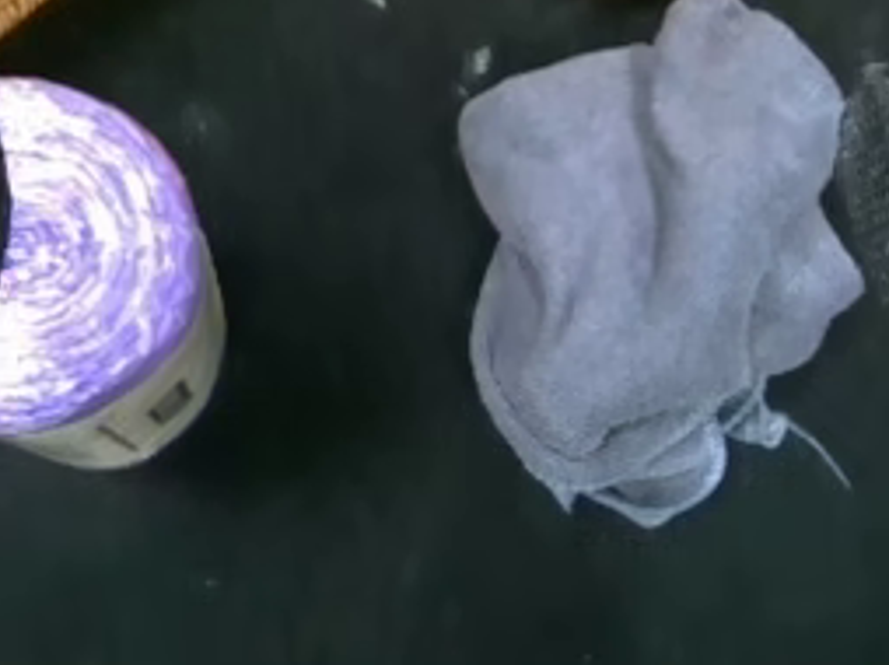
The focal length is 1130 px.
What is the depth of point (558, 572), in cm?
28.8
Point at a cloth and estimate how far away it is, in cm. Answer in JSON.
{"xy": [666, 257], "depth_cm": 25.8}
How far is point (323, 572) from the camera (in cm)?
28.4
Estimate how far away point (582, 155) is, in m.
0.28
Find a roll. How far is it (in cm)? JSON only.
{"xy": [68, 257], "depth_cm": 19.2}
